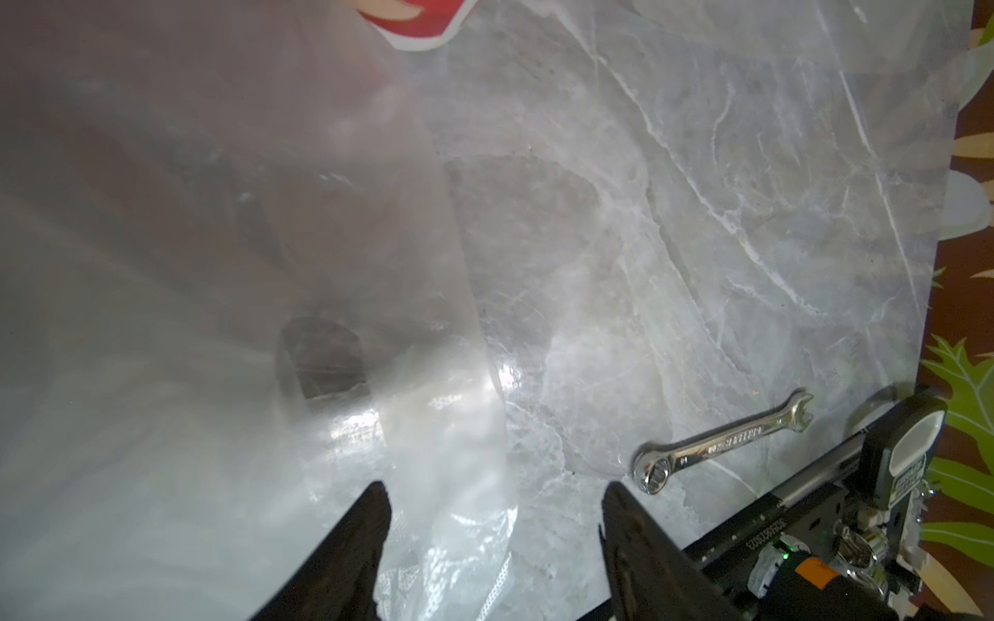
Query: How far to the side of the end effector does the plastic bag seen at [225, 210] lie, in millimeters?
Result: left by 84 millimeters
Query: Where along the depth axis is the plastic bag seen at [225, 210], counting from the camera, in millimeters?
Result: 109 millimeters
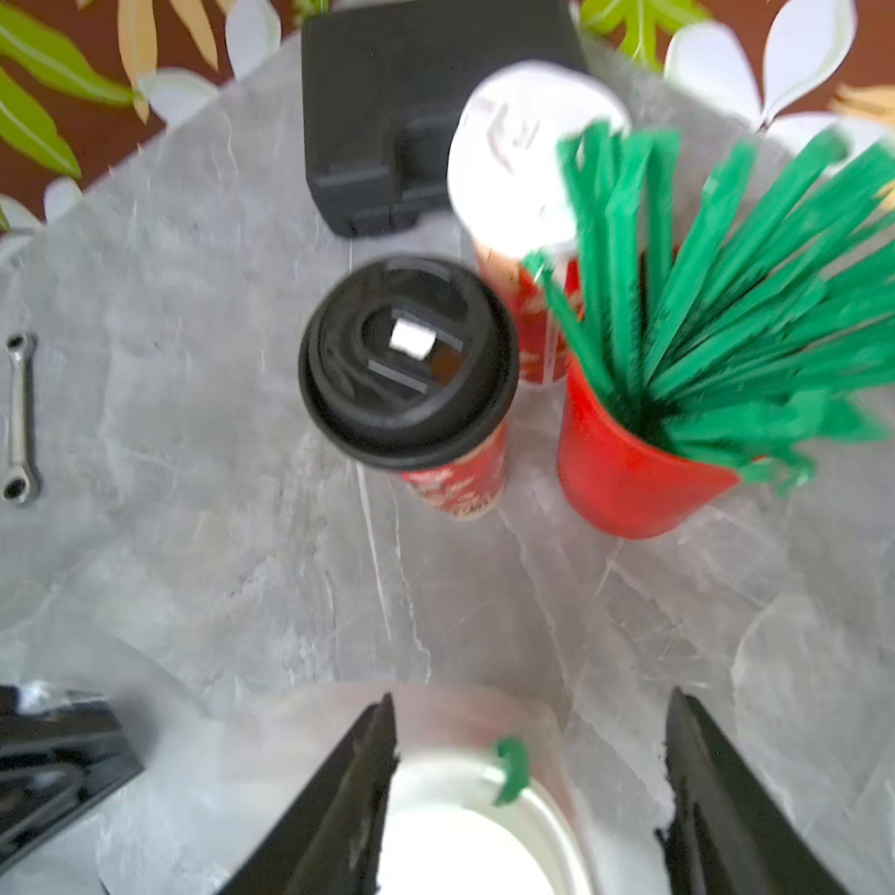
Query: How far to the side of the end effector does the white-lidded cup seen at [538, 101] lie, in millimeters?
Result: right by 7 millimeters
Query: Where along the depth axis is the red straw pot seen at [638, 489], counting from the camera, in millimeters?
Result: 247 millimeters
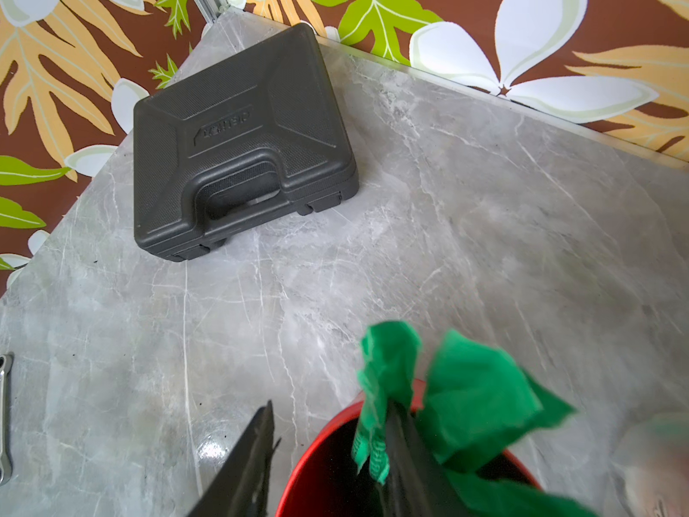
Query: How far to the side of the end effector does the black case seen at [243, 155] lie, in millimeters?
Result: left by 77 millimeters
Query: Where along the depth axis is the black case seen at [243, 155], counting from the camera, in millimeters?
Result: 282 millimeters
